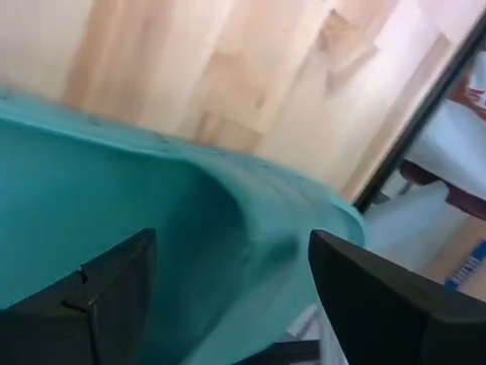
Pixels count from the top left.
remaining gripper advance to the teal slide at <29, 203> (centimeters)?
2.3 centimeters
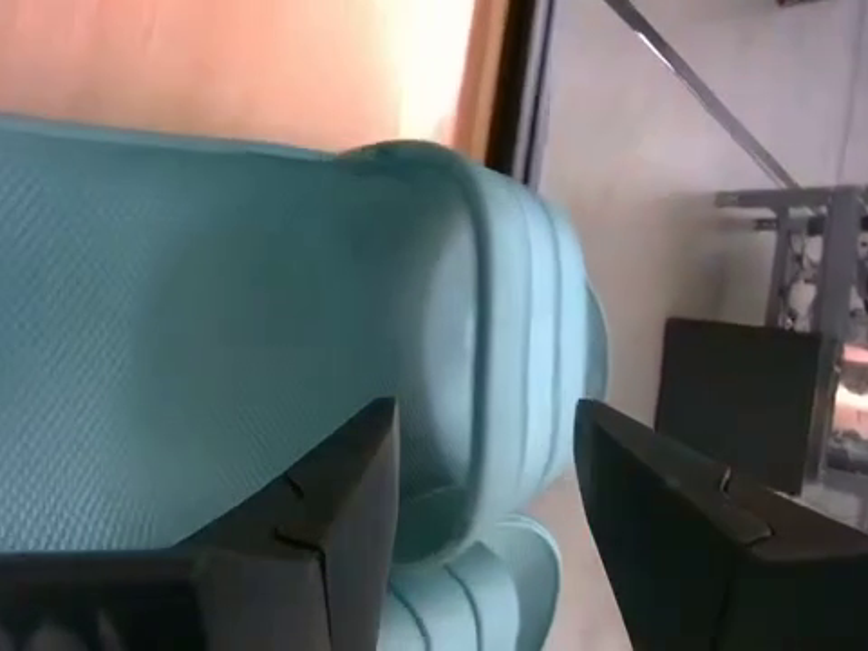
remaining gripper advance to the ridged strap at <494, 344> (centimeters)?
3.5 centimeters
